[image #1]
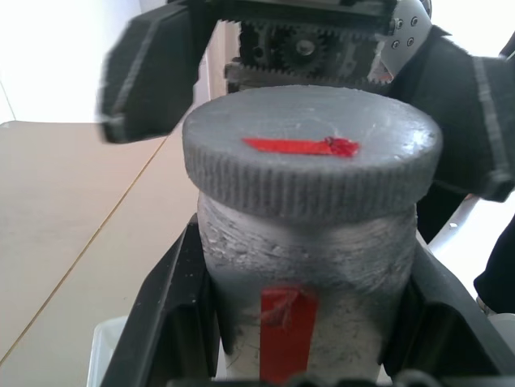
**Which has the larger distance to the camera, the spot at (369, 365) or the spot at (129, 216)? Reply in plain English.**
Depth comparison of the spot at (369, 365) and the spot at (129, 216): the farther is the spot at (129, 216).

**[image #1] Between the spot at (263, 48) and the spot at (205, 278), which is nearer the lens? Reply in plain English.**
When the spot at (205, 278) and the spot at (263, 48) are compared by distance to the camera, the closer is the spot at (205, 278).

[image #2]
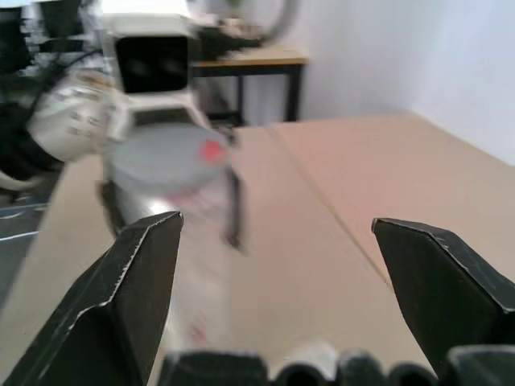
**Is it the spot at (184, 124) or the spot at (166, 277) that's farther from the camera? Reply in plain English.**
Comparing how far the spot at (184, 124) and the spot at (166, 277) are from the camera, the farther is the spot at (184, 124).

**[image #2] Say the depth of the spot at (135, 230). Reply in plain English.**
Measured from the camera, the spot at (135, 230) is 0.076m away.

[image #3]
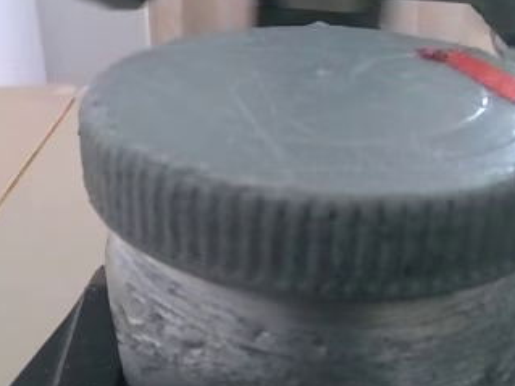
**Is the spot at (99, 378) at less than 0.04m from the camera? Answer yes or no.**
No

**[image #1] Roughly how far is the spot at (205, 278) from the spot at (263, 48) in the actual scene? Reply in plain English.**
The spot at (263, 48) lies at a distance from the spot at (205, 278) of about 0.080m.

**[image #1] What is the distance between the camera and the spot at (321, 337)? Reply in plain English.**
From where the picture was taken, the spot at (321, 337) is about 0.061m away.

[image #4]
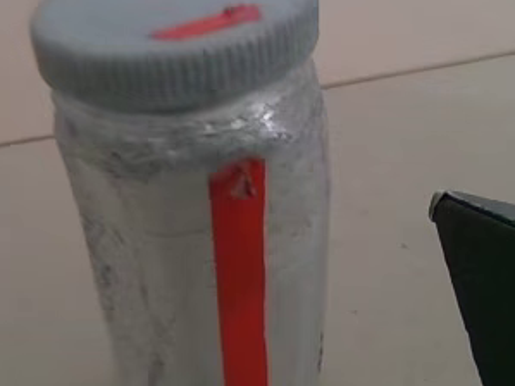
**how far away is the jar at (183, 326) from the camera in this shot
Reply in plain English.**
From the viewpoint of this photo, the jar at (183, 326) is 0.136m away.

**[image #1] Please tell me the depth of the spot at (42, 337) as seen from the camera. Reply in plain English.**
The range from the camera to the spot at (42, 337) is 0.272m.

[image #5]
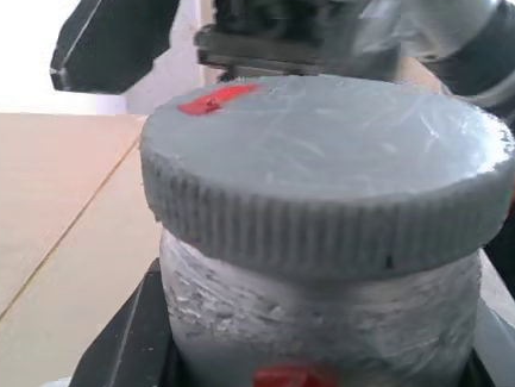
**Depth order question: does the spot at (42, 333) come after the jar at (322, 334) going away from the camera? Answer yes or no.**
Yes

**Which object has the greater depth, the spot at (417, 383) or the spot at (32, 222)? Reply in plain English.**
Between the spot at (417, 383) and the spot at (32, 222), the one lying at greater depth is the spot at (32, 222).

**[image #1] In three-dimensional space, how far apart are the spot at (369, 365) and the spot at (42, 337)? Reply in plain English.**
Between the spot at (369, 365) and the spot at (42, 337), the distance is 0.306m.

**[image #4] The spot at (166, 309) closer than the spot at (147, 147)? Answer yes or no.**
No

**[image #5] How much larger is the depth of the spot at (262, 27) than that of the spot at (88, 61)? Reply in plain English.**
The depth of the spot at (262, 27) exceeds that of the spot at (88, 61) by 0.035m.

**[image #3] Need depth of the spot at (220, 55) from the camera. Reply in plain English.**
The spot at (220, 55) sits 0.072m from the camera.

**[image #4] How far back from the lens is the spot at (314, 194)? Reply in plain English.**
Measured from the camera, the spot at (314, 194) is 0.138m away.

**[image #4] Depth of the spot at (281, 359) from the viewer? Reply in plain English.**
Along the camera's viewing axis, the spot at (281, 359) is 0.150m out.

